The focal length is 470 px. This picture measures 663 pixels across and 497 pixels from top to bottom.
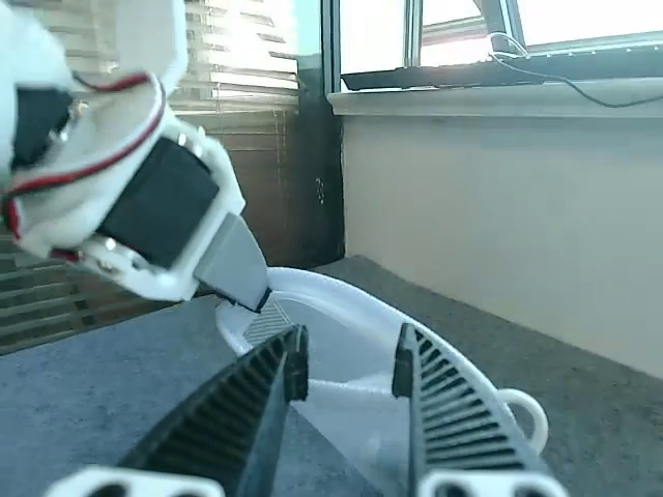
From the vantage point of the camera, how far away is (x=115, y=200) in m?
0.121

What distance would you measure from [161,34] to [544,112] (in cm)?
39.0

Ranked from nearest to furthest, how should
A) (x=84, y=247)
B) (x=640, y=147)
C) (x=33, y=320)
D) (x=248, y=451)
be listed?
(x=248, y=451), (x=84, y=247), (x=640, y=147), (x=33, y=320)

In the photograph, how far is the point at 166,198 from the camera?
13.2 centimetres

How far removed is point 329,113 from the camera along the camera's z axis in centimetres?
71.3

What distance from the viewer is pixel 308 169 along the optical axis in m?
0.749

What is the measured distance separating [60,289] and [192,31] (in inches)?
14.63

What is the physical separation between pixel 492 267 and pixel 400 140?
0.211 m

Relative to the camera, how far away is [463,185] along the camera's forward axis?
1.866 feet

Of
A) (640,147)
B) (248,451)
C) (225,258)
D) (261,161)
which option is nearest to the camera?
(248,451)

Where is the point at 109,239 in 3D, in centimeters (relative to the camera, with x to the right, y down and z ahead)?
(-6.2, -0.2, 12.4)

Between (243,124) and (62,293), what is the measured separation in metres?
0.330

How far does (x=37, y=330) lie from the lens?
1.898ft

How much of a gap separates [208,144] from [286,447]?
29.6 centimetres

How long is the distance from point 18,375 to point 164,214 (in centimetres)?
45.1

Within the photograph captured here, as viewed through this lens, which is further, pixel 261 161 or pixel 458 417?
pixel 261 161

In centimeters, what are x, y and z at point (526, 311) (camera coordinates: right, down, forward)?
(21.2, 7.2, 54.0)

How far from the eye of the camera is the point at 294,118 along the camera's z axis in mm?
728

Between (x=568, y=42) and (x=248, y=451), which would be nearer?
(x=248, y=451)

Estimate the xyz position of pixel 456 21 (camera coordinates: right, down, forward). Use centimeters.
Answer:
(27.0, -54.4, 112.0)

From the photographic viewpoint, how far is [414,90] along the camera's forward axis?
0.555 m

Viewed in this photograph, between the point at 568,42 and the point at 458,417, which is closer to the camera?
the point at 458,417

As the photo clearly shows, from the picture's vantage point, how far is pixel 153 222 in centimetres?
13.1
